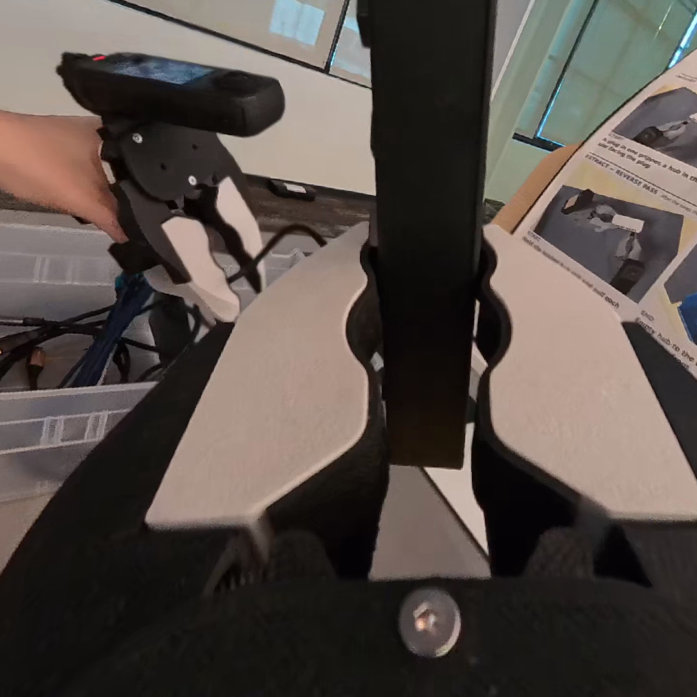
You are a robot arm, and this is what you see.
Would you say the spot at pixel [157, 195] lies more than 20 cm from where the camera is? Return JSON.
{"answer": true}
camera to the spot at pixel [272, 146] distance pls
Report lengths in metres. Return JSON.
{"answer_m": 3.102}
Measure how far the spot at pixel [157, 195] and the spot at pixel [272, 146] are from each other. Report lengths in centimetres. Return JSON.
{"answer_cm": 302.4}
